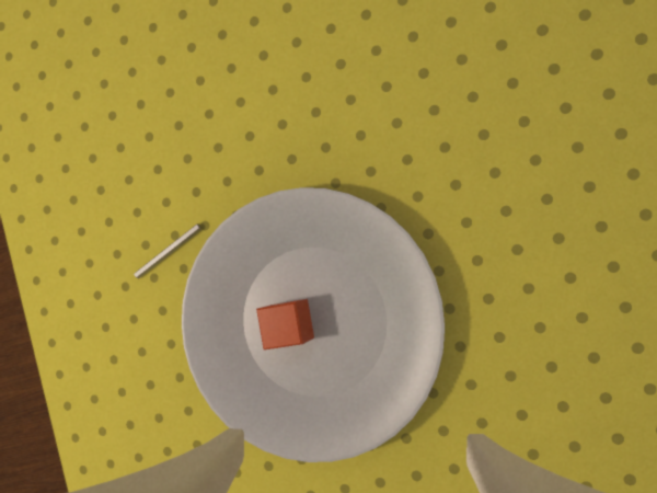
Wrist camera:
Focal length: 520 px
Question: Tell me how much farther the gripper must advance to line up with the plate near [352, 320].
Answer: 10.6 in.

Question: Which vertical way does the arm shift, in its camera's picture, to aim straight at the driver bit?
Answer: Up.

Question: lateral offset of the driver bit from the end effector's fingertips.
Answer: Left by 6.4 in.

